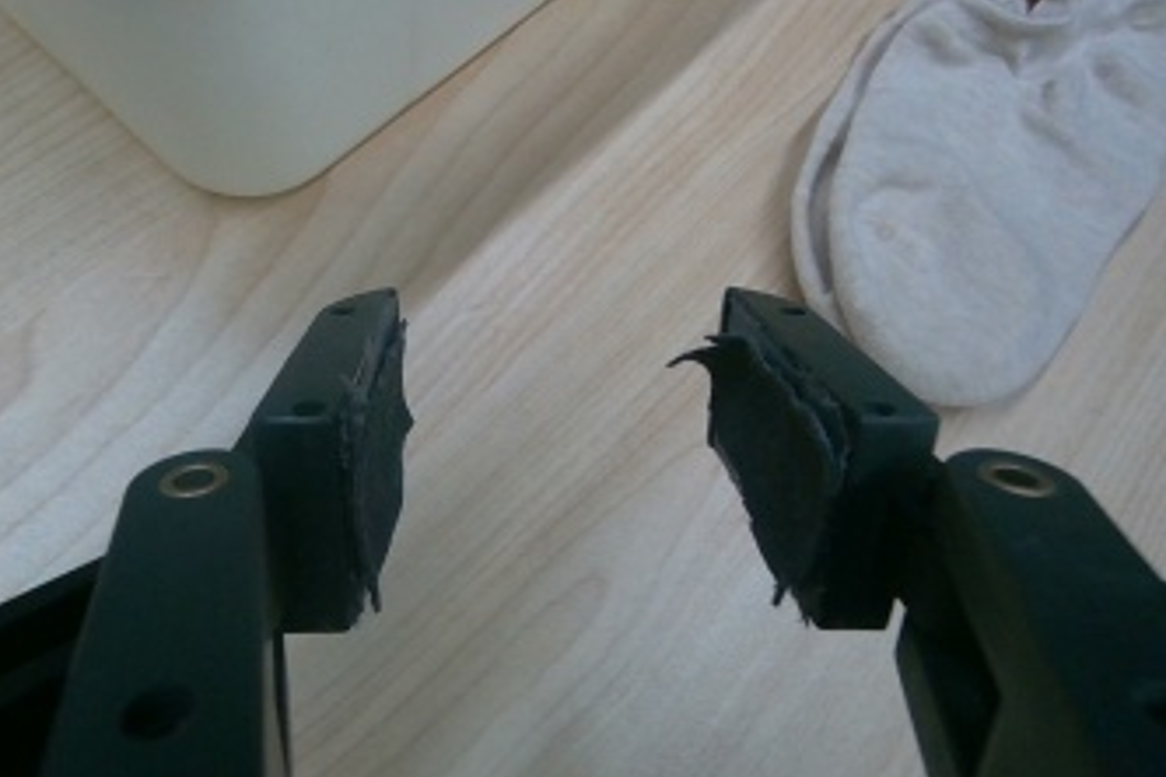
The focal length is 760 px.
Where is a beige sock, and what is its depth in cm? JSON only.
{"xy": [1006, 117], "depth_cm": 22.8}
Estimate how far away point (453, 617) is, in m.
0.159
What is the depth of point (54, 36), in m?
0.172
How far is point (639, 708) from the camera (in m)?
0.156
